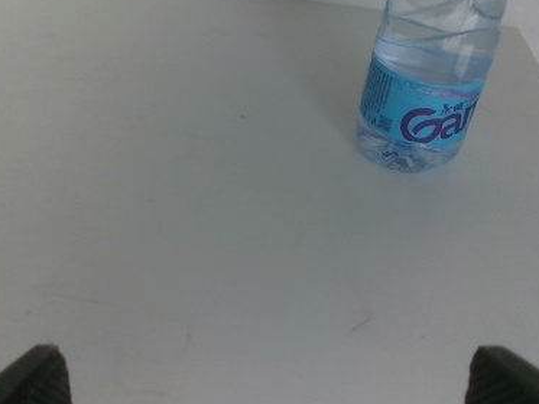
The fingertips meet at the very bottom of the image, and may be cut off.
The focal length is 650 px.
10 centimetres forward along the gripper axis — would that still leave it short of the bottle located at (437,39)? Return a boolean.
True
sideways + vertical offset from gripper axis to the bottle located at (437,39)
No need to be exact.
Right 10 centimetres and up 4 centimetres
